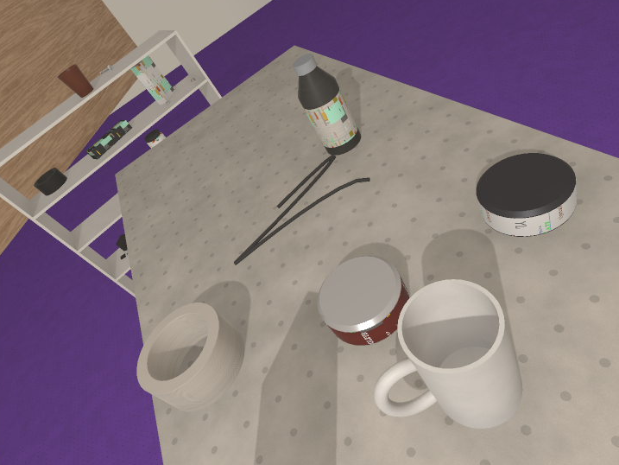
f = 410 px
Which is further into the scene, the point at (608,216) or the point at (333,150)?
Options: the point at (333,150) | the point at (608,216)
the point at (333,150)
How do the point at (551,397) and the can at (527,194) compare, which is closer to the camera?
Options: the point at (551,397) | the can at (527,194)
the point at (551,397)
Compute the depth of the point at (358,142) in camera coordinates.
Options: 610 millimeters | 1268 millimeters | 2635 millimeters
610 millimeters
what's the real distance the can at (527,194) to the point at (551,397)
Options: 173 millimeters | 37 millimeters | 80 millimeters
173 millimeters
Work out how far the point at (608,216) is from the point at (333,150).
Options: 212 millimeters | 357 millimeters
357 millimeters
